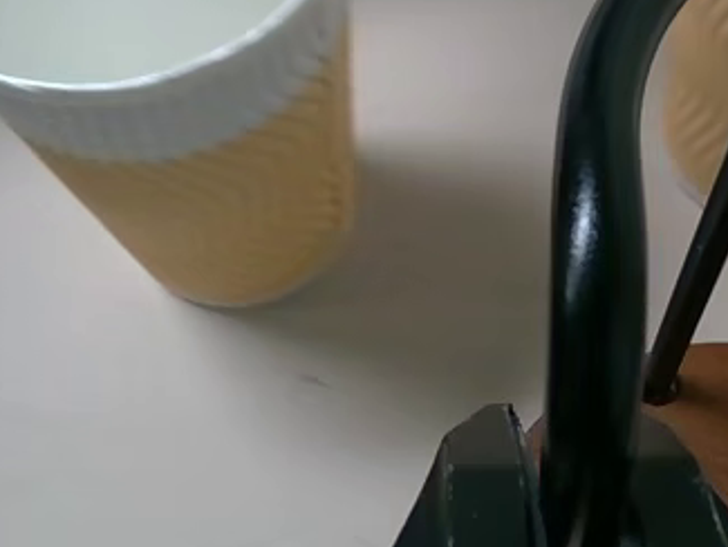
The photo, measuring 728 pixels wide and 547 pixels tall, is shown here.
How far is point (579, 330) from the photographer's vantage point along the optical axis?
0.068 metres

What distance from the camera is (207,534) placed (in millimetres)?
189

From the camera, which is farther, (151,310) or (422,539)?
(151,310)

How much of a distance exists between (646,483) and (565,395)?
0.036ft

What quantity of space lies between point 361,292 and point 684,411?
0.264 ft

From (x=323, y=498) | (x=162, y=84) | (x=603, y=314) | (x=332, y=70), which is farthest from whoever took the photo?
(x=323, y=498)

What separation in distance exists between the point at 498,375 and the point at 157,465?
78 millimetres

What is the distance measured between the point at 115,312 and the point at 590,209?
167mm

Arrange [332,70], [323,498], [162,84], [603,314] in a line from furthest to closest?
1. [323,498]
2. [332,70]
3. [162,84]
4. [603,314]

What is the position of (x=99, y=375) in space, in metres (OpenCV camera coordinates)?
(-0.060, 0.024, 0.209)

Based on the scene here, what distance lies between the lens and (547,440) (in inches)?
2.87

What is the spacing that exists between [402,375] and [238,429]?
0.127ft

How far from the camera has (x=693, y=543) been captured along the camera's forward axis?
0.065m

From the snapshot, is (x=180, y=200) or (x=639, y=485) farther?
(x=180, y=200)

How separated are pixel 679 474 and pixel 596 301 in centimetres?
1.8

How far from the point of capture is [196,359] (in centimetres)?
20.9

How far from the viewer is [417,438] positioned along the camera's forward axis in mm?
195

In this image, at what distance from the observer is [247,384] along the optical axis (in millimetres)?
205

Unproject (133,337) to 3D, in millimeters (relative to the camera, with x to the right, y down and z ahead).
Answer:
(-54, 15, 213)

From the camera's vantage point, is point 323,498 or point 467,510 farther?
point 323,498

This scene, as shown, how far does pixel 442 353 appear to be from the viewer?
0.671ft

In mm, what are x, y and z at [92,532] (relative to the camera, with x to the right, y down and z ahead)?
(-58, 55, 191)

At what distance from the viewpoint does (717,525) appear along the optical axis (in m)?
0.067
